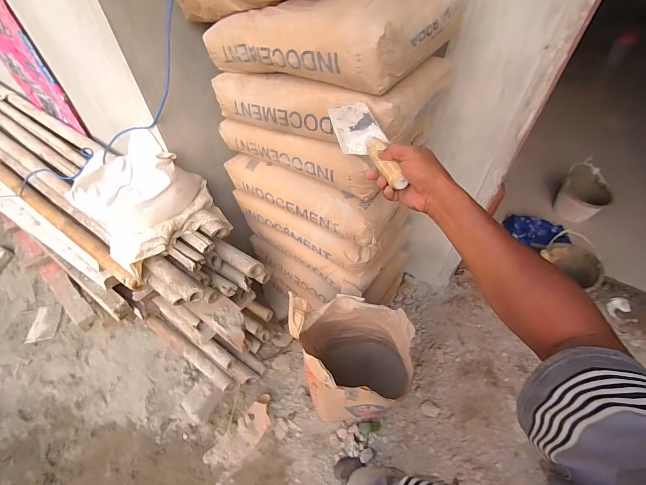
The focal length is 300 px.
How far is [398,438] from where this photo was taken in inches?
48.10

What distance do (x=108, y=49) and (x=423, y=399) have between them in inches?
63.54

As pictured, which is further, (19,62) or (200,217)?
(19,62)

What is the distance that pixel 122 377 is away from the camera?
4.779 feet

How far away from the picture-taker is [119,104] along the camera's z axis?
3.292 feet

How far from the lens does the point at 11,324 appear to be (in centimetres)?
166.2

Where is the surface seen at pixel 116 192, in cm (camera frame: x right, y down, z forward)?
(-60.7, -14.7, 88.7)

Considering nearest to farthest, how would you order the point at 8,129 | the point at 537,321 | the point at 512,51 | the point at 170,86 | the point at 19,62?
the point at 537,321
the point at 512,51
the point at 170,86
the point at 19,62
the point at 8,129

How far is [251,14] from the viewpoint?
0.71 meters

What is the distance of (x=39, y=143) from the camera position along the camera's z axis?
52.89 inches

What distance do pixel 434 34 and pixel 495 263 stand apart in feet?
1.73

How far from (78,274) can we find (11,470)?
0.84 meters

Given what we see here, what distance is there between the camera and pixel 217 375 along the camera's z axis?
110.5 cm

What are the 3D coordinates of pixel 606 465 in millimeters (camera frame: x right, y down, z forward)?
(184, 145, 196)

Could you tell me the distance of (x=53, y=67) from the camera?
3.801 feet

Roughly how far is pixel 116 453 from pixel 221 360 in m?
0.70

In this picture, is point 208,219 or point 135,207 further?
point 208,219

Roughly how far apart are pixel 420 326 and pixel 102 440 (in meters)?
1.51

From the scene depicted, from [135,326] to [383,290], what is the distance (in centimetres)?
128.6

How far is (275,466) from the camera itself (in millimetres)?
1180

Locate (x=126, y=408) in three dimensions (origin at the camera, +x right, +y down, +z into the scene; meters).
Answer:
(-0.882, 0.744, 1.355)

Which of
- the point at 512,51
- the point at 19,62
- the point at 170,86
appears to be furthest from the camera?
the point at 19,62
